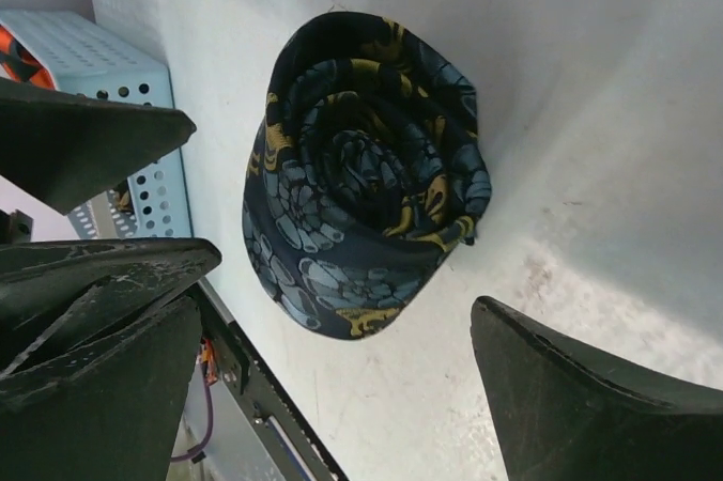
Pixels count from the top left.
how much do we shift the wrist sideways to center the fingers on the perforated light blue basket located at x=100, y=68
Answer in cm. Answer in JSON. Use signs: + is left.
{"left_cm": 16.9}
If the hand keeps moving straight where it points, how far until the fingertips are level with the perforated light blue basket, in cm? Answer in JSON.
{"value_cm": 22.8}
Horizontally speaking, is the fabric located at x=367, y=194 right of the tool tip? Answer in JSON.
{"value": true}
